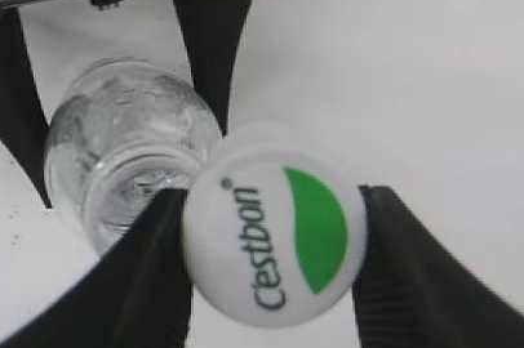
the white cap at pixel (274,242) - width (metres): 0.030
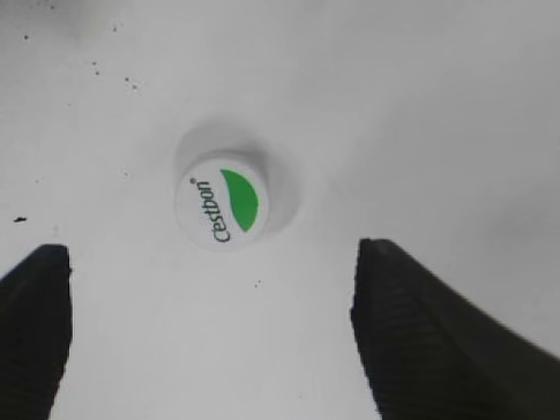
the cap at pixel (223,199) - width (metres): 0.029
